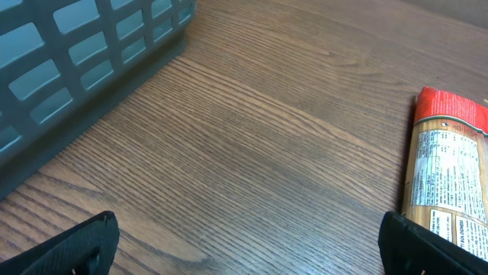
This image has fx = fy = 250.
Operator: wrist view, fingers at the grey plastic basket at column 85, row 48, up or down?
[A] down [B] up
Robot: B
Operator: What advance is still needed to bring the fingertips level with the grey plastic basket?
[A] 19.6 centimeters [B] 10.4 centimeters [C] 5.5 centimeters [D] 2.9 centimeters
Robot: B
Operator: How far must the arm move sideways so the gripper is aligned with the grey plastic basket?
[A] 10.6 centimeters right [B] 10.6 centimeters left
Robot: B
